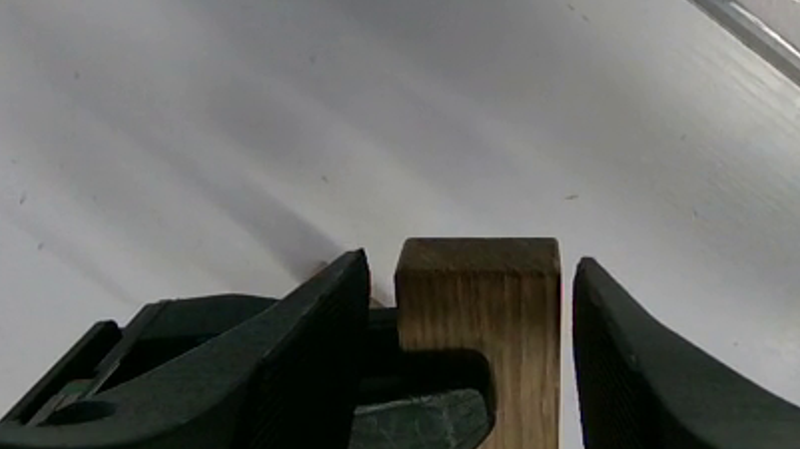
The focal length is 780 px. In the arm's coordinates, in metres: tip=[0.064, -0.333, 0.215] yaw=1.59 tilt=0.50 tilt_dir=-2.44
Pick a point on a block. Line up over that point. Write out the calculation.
Block: at (527, 382)
Where the gripper would land: (466, 269)
Gap right in the image ≈ 0.015 m
Gap up in the image ≈ -0.017 m
Image right, in the arm's axes = (cos(yaw), sin(yaw)) = (cos(1.59), sin(1.59)) = (-0.019, 1.000)
Image up, in the arm's axes = (-sin(yaw), cos(yaw)) = (-1.000, -0.019)
Move = gap right * image right + gap up * image up = 0.015 * (-0.019, 1.000) + (-0.017) * (-1.000, -0.019) = (0.017, 0.015) m
Target = tip + move = (0.064, -0.333) + (0.017, 0.015) = (0.081, -0.318) m
Length of the move = sqrt(0.017^2 + 0.015^2) = 0.023 m
Lined up already (within 0.02 m)? 0.023 >= 0.02, so no
